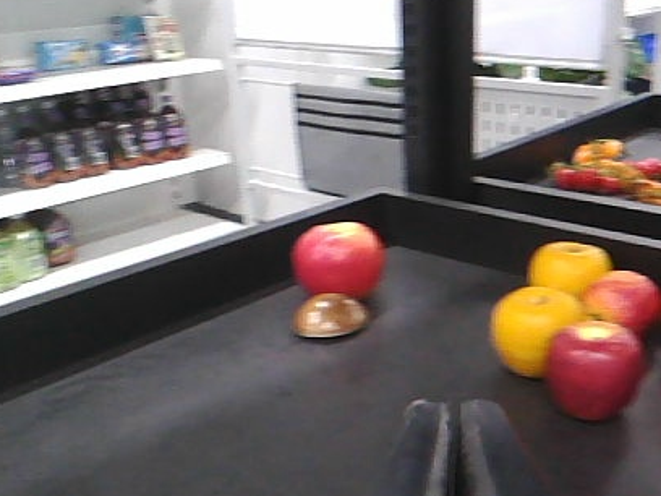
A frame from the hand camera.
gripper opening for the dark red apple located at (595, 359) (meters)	0.08
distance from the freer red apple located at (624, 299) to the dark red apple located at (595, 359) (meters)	0.14
